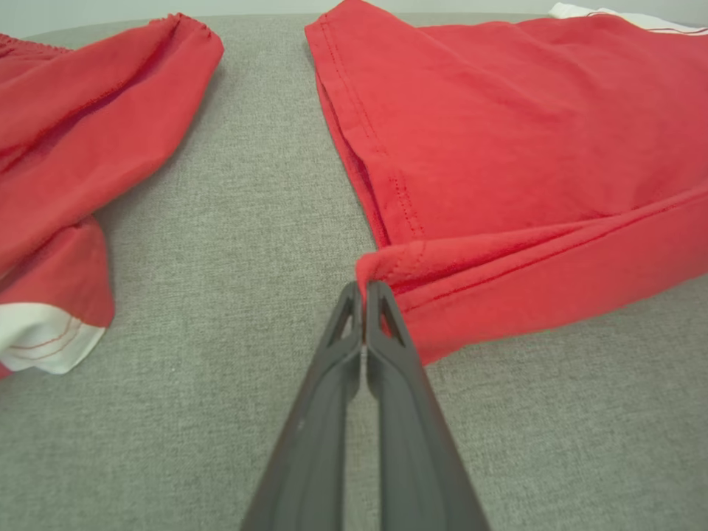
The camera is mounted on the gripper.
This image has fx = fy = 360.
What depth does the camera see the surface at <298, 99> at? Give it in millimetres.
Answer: approx. 210 mm
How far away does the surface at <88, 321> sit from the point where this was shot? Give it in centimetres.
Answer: approx. 12.9 cm
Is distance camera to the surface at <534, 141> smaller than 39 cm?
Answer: yes
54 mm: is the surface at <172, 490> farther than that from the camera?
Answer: yes
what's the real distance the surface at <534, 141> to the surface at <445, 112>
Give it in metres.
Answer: approx. 0.051 m
